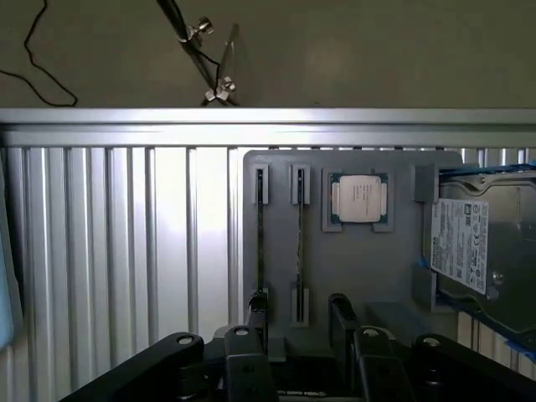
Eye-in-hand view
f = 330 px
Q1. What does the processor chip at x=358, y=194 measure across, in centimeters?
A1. The physical width of the processor chip at x=358, y=194 comes out to 4.9 cm.

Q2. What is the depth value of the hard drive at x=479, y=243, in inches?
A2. The depth of the hard drive at x=479, y=243 is 8.7 in.

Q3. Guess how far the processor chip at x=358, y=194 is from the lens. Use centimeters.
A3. The camera is separated from the processor chip at x=358, y=194 by 29.4 cm.

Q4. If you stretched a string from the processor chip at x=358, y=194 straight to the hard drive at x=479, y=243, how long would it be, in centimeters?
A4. The vector from the processor chip at x=358, y=194 to the hard drive at x=479, y=243 has a length of 10.3 cm.

